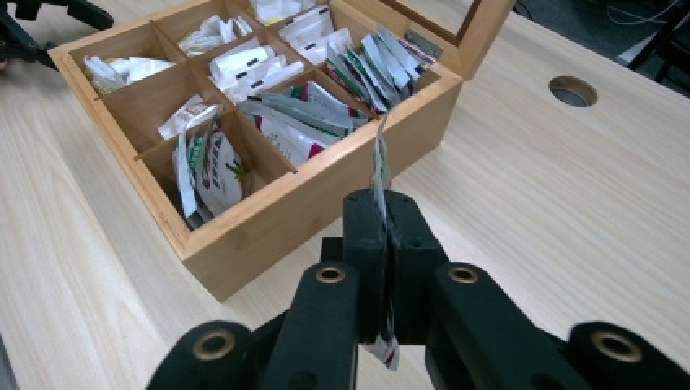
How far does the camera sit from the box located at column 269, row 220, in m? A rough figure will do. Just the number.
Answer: 0.21
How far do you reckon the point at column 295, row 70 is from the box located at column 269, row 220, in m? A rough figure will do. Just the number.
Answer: 0.12
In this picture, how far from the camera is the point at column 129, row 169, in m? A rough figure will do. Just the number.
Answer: 0.21
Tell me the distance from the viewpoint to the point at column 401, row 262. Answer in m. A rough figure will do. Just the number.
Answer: 0.08
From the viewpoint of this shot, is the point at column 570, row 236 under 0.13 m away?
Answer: no
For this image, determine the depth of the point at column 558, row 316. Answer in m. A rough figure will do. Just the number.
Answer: 0.24
